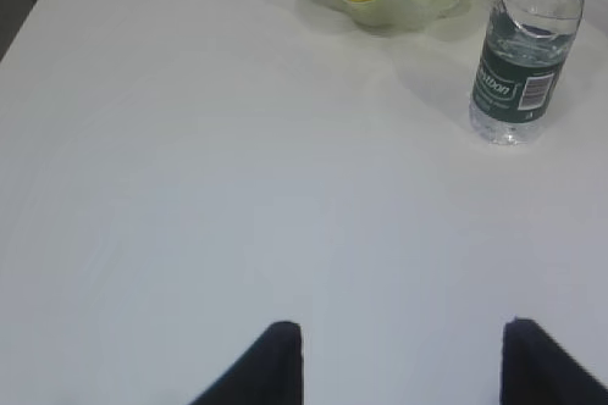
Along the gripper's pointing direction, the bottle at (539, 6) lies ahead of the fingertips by 11.9 inches.
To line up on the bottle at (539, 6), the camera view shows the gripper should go up.
